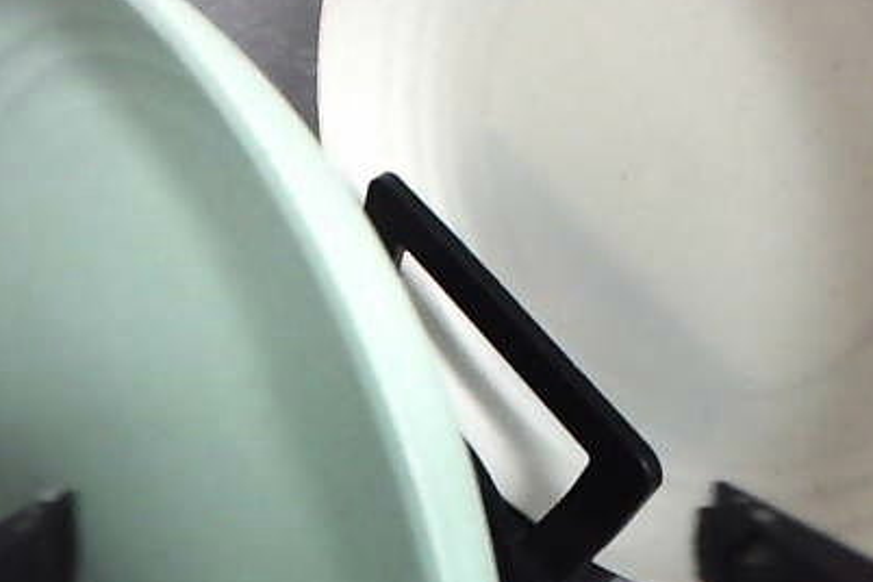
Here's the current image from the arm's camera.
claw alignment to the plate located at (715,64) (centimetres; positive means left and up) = [-7.1, +4.8]
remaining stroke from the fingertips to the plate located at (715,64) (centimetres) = 10.9
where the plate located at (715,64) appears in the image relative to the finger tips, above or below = above
